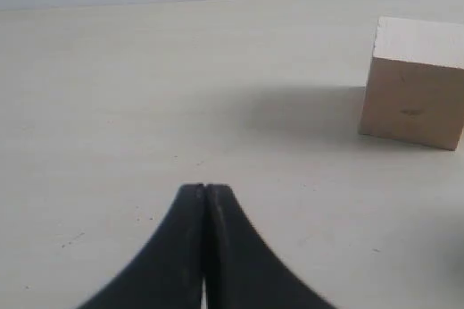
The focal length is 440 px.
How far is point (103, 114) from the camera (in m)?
0.430
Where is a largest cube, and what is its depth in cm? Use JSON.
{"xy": [420, 80], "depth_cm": 34.5}
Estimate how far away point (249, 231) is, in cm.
9.0
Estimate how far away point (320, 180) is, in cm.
33.8
